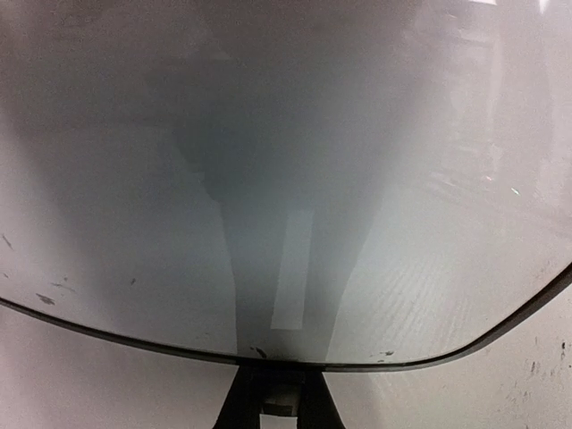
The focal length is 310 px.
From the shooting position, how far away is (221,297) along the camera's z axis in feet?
0.27

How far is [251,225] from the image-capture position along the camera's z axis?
0.07m

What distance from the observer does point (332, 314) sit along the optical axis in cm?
8.6

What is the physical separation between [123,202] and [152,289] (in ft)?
0.09

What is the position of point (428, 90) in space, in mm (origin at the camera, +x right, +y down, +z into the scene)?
(29, -24, 51)

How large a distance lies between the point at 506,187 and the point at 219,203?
69 millimetres

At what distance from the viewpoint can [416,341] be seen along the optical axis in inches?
3.70

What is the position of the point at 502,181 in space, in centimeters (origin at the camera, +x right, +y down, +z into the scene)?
(5.4, -0.8, 6.1)

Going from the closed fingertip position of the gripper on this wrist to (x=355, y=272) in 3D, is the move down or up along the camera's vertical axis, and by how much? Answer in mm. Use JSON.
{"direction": "up", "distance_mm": 37}

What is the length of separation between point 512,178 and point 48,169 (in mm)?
115

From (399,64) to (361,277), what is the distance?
0.174 feet

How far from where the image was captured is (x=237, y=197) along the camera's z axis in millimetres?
66

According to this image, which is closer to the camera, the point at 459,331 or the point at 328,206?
the point at 328,206

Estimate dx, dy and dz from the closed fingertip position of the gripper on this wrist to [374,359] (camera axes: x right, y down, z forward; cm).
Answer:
(3.1, -0.1, 0.4)

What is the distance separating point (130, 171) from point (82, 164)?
13 millimetres

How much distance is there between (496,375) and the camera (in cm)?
9.8

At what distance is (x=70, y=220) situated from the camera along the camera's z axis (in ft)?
0.23

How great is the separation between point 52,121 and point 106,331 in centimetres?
8.0

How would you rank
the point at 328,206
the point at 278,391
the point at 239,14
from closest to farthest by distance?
the point at 239,14
the point at 328,206
the point at 278,391

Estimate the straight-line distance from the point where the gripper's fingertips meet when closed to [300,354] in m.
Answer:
0.007

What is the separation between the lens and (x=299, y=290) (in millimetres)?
81

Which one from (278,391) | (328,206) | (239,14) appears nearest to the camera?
(239,14)

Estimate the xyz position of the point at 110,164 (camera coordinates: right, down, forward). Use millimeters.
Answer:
(-38, -12, 62)

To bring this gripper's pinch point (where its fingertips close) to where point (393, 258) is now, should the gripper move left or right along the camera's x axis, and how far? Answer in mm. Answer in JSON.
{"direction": "right", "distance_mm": 27}

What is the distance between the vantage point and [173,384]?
0.326 ft

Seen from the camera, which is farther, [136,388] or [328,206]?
[136,388]
